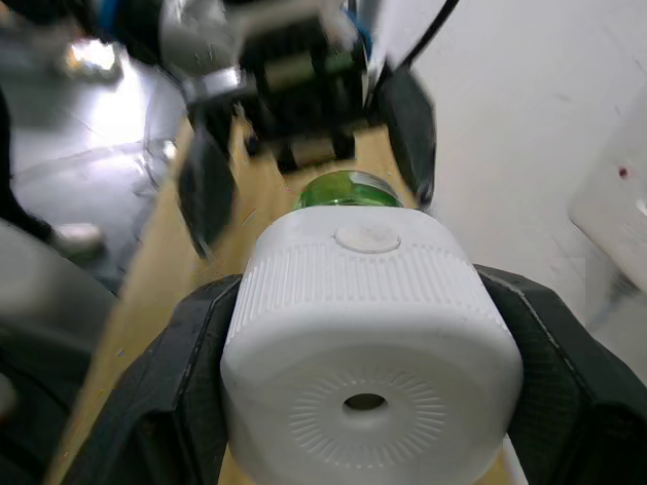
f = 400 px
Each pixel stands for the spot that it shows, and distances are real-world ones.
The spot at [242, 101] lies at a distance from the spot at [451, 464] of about 0.151 m.
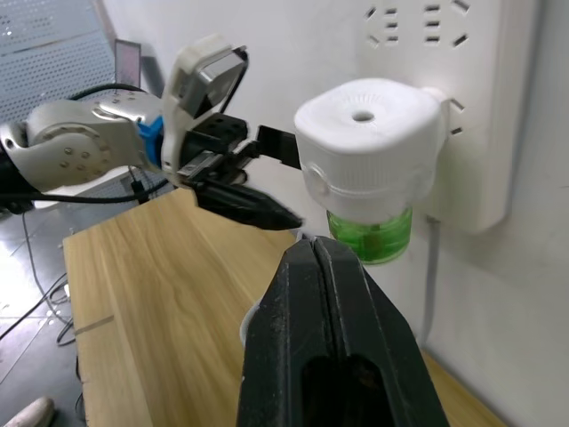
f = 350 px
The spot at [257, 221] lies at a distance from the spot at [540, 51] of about 0.168 m.
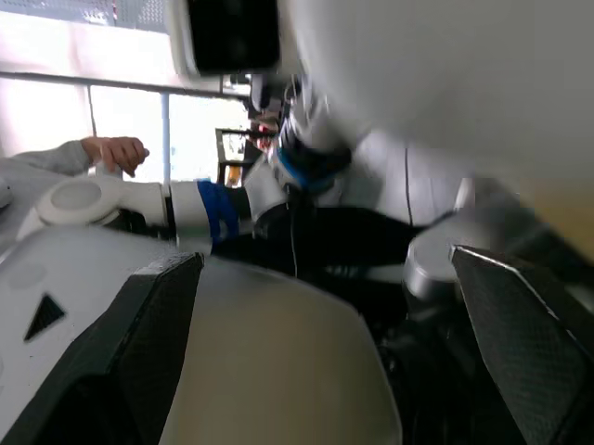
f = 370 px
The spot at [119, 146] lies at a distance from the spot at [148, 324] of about 0.957 m.
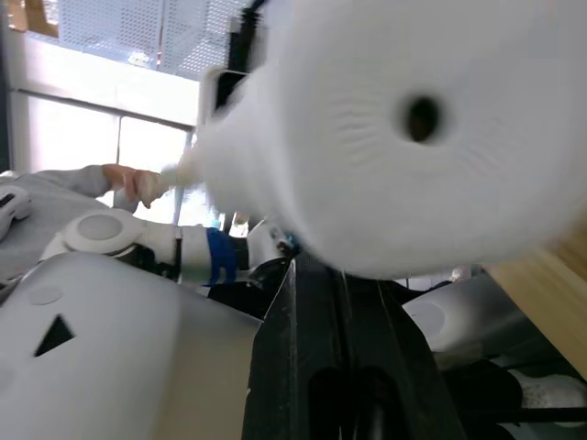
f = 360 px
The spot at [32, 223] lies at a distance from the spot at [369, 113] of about 1.057 m.
